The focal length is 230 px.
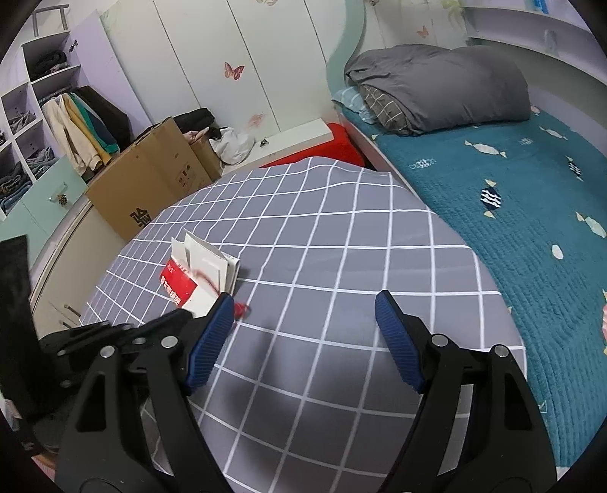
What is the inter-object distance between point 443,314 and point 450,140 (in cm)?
85.3

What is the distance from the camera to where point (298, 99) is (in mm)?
1269

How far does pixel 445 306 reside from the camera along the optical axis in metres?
0.121

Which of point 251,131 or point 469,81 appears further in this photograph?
point 251,131

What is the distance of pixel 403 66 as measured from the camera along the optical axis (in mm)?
771

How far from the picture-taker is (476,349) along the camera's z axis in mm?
95

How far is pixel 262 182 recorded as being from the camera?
0.305 metres

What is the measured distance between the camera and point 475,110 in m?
0.665

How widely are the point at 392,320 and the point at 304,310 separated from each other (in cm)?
7.6

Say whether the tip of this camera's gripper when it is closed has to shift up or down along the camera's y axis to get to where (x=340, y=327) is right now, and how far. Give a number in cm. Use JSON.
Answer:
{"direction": "down", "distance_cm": 2.3}

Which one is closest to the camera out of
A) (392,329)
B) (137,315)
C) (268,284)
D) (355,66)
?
(392,329)

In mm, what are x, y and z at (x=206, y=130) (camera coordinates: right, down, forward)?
(-545, -568, 1121)

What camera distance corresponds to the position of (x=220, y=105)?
122.1 centimetres

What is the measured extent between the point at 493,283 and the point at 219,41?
5.008 feet

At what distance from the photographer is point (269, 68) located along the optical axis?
111.0 cm

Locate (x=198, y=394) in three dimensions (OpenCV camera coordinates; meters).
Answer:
(-0.079, 0.120, 0.129)

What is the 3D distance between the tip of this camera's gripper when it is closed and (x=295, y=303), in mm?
38

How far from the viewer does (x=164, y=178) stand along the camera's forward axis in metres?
0.757

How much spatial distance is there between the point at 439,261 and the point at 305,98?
4.630 feet

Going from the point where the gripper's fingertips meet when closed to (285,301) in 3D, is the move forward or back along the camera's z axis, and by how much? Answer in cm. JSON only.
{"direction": "forward", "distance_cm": 3.8}

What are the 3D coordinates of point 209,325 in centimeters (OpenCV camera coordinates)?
(-3.9, 3.8, 8.5)

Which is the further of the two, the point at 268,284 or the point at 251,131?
the point at 251,131

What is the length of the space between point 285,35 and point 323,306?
143.7 cm

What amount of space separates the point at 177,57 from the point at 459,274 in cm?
159.3

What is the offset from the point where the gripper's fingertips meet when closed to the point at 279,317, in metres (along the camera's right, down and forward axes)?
(-0.020, 0.024, 0.030)

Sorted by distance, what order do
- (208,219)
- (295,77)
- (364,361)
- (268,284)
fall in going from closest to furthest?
1. (364,361)
2. (268,284)
3. (208,219)
4. (295,77)
